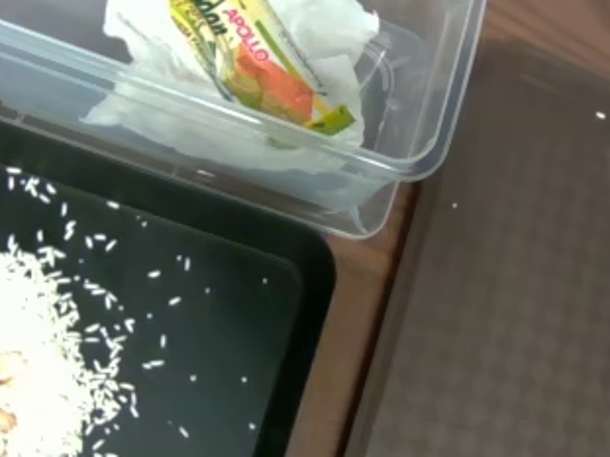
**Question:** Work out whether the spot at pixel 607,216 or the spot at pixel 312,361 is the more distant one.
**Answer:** the spot at pixel 607,216

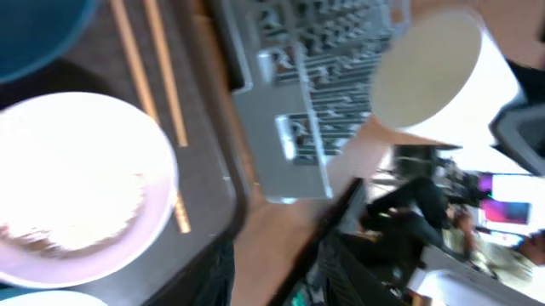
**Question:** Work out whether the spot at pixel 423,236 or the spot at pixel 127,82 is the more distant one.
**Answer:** the spot at pixel 423,236

